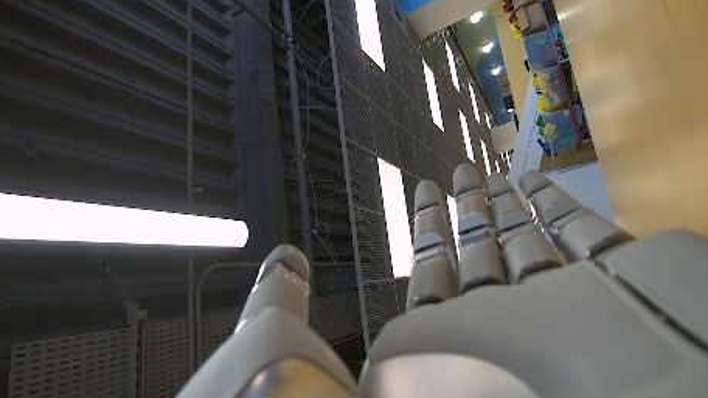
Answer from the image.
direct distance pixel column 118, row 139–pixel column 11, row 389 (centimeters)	124
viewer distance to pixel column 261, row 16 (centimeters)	325
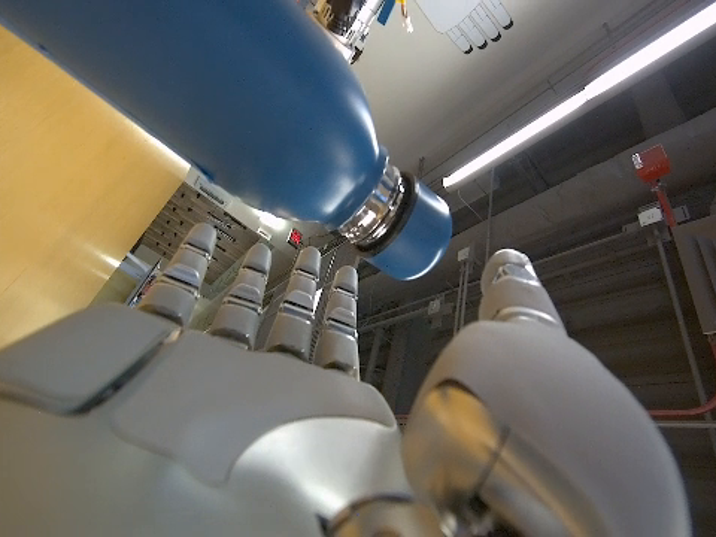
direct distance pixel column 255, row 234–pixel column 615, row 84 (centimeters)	462
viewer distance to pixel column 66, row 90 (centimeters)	33
